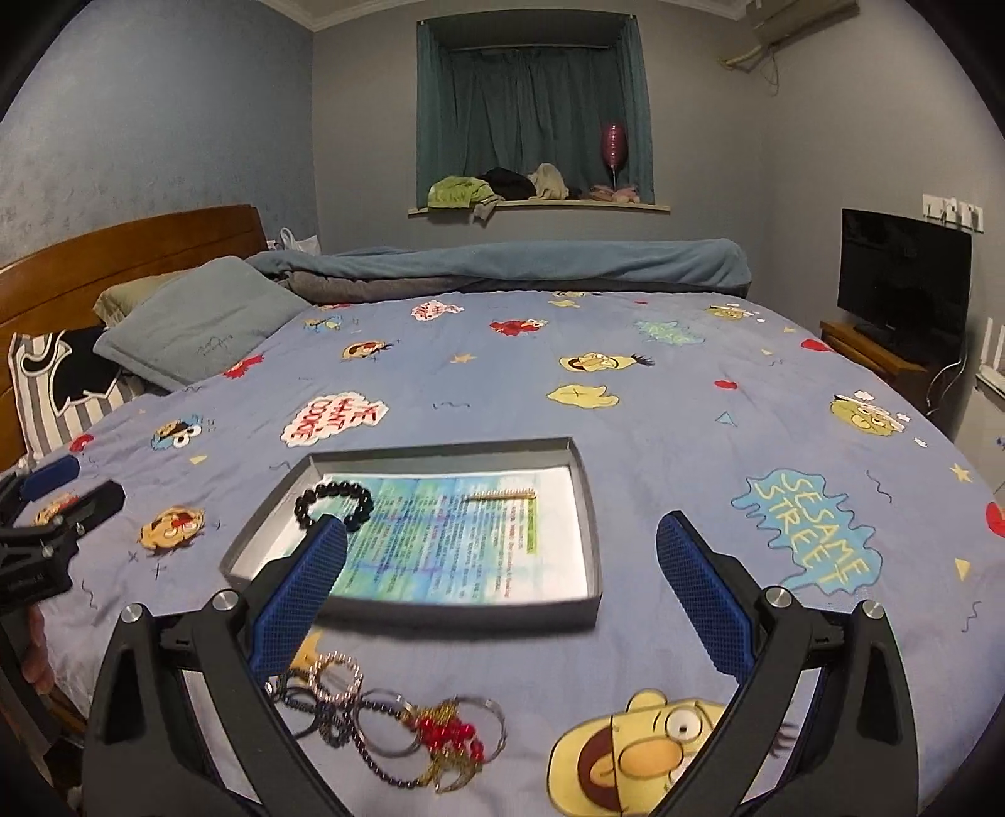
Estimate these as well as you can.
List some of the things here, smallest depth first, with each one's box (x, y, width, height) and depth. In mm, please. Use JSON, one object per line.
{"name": "black bead bracelet", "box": [270, 669, 158, 121], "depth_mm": 169}
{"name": "gray shallow box", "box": [220, 438, 382, 195], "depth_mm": 284}
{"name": "black bead bracelet", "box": [295, 481, 79, 52], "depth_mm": 328}
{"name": "blue pillow", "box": [94, 256, 216, 135], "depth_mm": 783}
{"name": "blue blanket", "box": [247, 239, 504, 50], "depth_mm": 1050}
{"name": "pink balloon", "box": [602, 123, 25, 49], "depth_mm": 2161}
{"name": "green curtain", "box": [416, 18, 239, 189], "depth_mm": 2206}

